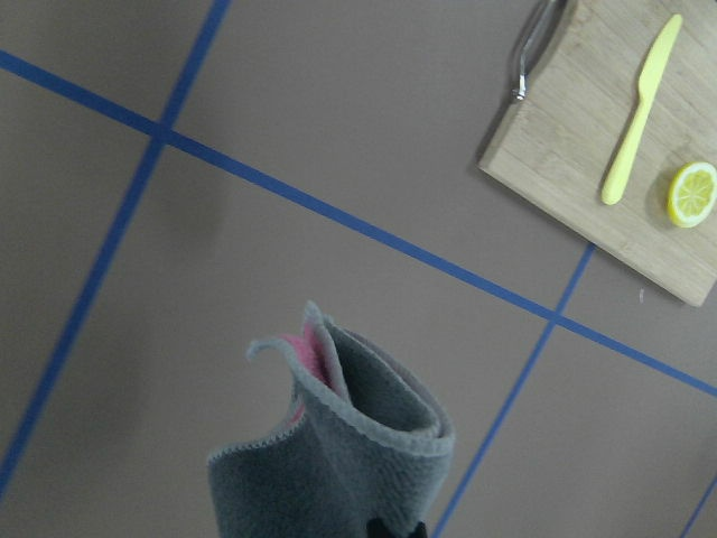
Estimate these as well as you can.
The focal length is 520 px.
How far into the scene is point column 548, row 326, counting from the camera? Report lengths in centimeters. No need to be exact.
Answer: 52 centimeters
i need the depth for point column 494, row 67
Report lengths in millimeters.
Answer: 428 millimeters
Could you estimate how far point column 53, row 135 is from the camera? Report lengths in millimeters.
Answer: 336 millimeters
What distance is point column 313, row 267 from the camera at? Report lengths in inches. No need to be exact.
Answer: 17 inches
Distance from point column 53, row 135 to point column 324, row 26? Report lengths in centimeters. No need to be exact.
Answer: 20 centimeters
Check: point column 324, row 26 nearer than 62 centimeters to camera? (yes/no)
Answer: yes
